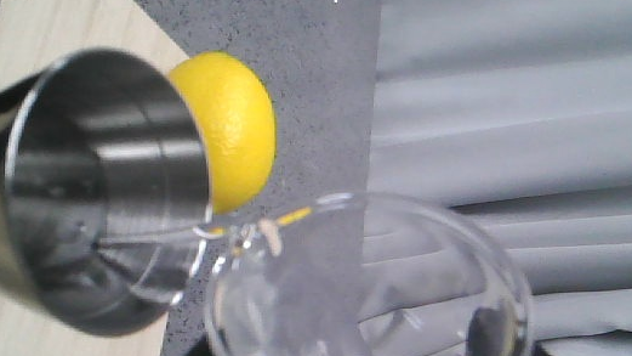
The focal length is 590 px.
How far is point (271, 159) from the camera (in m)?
0.31
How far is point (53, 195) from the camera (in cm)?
10.0
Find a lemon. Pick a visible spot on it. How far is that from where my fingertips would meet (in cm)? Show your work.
Where the fingertips would meet: pixel (371, 354), depth ≈ 11.7 cm
Lemon: pixel (232, 133), depth ≈ 28.3 cm
Ahead = object depth − fingertip depth = 28.3 − 11.7 = 16.6 cm
Right of the fingertips ≈ -6.5 cm
Down from the fingertips ≈ -6.0 cm
Distance = √(ahead² + right² + down²) = √(16.6² + (-6.5)² + (-6.0)²) = 18.8 cm
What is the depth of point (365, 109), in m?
0.71
